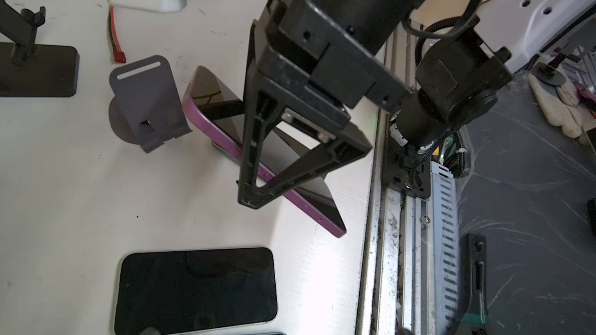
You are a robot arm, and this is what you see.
Can you estimate how long the dark phone at (211, 288) is? -> 0.144 meters
So how far away from us is the purple phone at (211, 112) in this picture? -> 0.143 meters
